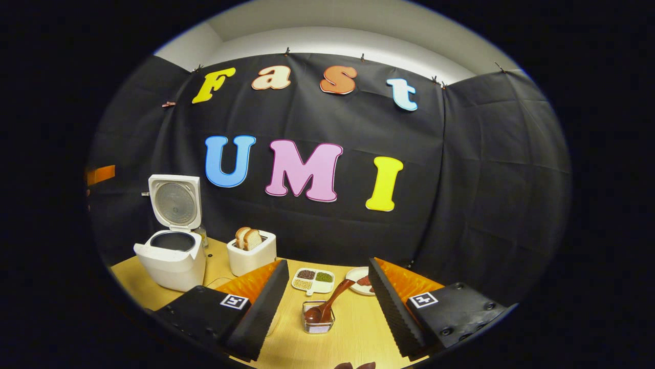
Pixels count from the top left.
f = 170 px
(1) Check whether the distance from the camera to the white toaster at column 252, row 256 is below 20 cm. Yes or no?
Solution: no
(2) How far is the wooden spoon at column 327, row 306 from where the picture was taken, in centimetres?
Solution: about 31.2 cm
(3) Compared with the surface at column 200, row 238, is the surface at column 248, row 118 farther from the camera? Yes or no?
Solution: yes
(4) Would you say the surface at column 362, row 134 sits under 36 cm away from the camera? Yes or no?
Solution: no
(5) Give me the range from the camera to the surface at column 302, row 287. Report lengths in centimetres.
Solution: about 49.1 cm
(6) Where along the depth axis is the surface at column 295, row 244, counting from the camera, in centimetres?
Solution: about 80.2 cm
